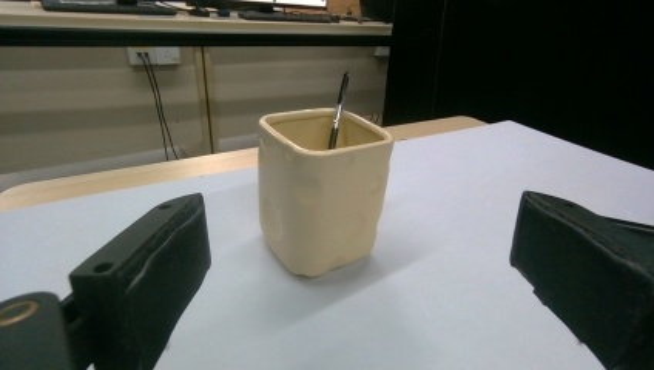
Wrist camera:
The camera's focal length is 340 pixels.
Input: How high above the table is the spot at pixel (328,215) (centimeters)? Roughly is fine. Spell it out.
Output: six centimetres
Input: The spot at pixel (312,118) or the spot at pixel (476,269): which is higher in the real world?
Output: the spot at pixel (312,118)
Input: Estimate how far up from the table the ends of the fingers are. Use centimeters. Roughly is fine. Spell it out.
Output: thirteen centimetres
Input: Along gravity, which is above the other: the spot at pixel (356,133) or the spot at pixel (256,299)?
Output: the spot at pixel (356,133)
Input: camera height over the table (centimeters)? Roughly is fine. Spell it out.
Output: nineteen centimetres
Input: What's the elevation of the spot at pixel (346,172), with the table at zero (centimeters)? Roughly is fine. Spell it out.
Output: nine centimetres
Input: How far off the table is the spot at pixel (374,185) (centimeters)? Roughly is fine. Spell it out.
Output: eight centimetres
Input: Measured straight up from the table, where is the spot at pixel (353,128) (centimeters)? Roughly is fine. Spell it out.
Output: ten centimetres
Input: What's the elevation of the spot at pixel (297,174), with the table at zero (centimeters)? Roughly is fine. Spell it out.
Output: nine centimetres
